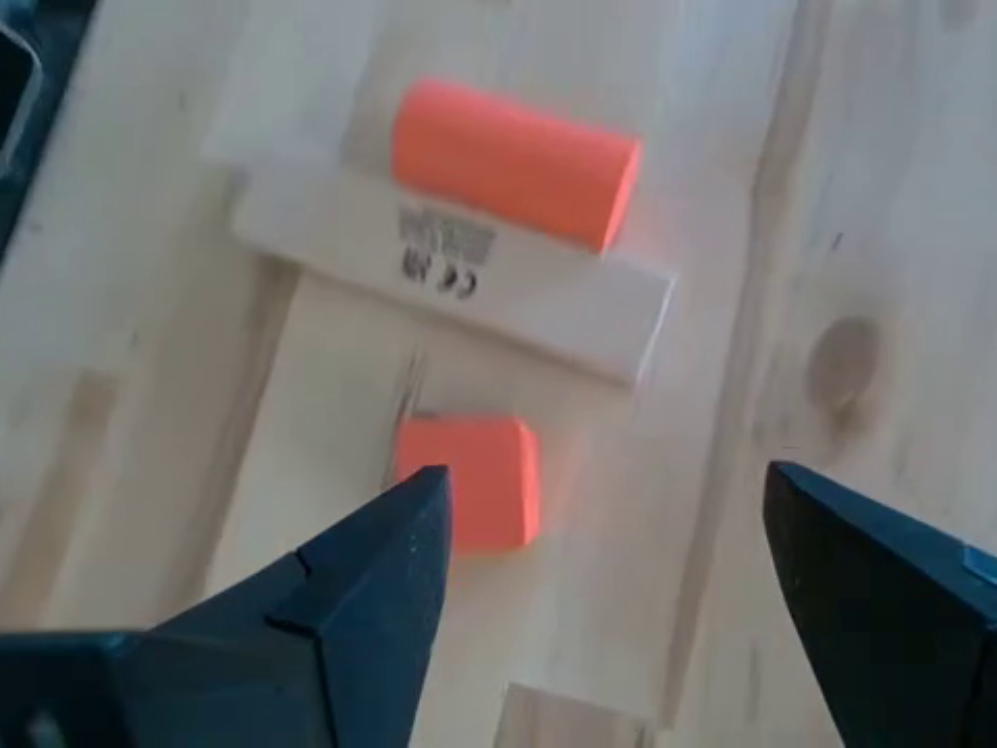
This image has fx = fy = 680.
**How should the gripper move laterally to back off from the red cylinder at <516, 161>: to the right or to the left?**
right

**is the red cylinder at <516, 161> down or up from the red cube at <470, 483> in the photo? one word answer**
up

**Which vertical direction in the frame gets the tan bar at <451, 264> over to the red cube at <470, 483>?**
down

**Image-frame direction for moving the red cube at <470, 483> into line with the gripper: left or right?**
right

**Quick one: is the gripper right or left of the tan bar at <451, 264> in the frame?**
right

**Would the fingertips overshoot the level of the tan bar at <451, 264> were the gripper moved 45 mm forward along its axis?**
No.

